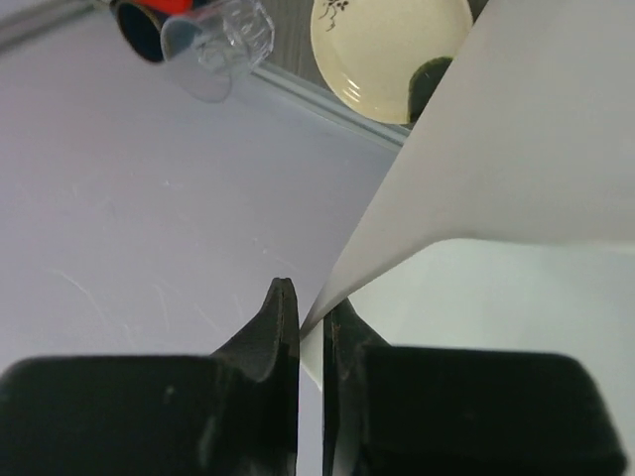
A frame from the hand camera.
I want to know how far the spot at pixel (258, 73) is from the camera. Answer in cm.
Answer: 48.3 centimeters
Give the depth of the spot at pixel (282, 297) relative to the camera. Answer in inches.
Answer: 4.7 inches
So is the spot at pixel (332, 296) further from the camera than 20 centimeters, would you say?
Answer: no
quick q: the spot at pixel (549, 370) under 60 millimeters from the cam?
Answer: yes
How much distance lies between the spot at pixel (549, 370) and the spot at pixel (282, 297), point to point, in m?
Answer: 0.090 meters
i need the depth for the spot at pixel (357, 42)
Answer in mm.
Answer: 364 millimeters
